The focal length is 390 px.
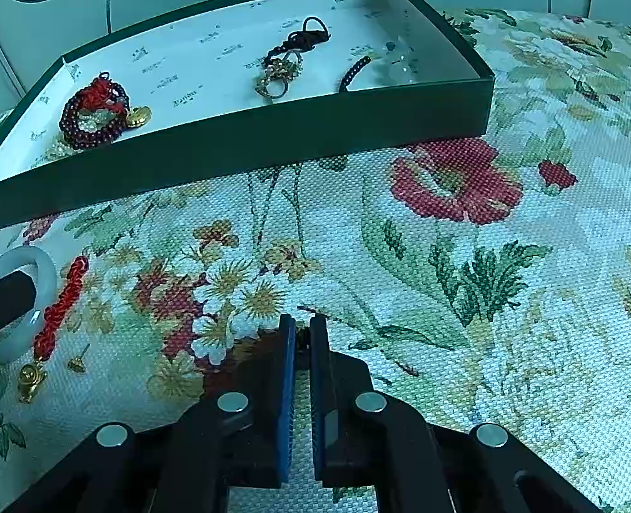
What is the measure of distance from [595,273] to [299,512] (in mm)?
141

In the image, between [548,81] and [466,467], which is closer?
[466,467]

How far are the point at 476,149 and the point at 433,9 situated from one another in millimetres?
109

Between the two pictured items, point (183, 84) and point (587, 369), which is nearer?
point (587, 369)

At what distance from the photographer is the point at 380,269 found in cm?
14.6

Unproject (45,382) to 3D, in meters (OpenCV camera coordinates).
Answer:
(-0.117, 0.058, 0.133)

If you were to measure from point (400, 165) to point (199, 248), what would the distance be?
100mm

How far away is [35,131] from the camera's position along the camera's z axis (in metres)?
0.260

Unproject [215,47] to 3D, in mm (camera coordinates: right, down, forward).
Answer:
(-85, -178, 288)

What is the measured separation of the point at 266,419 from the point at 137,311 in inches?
3.75

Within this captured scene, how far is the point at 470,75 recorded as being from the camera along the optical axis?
0.577ft

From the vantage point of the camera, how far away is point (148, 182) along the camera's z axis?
0.186 meters

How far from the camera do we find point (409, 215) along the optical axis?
159 mm

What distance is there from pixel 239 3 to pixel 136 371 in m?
0.311

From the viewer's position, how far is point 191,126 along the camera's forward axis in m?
0.160

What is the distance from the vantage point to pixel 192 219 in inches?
6.87

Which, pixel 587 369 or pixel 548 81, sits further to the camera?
pixel 548 81

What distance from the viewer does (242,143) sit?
0.172 metres

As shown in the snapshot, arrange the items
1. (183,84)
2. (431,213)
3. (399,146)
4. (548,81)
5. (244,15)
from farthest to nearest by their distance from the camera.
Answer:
(244,15) → (183,84) → (548,81) → (399,146) → (431,213)

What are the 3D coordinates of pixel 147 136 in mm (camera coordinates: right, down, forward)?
(-77, -55, 160)

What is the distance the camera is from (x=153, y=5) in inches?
12.19

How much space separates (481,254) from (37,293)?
0.653ft

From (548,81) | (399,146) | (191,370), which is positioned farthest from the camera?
(548,81)
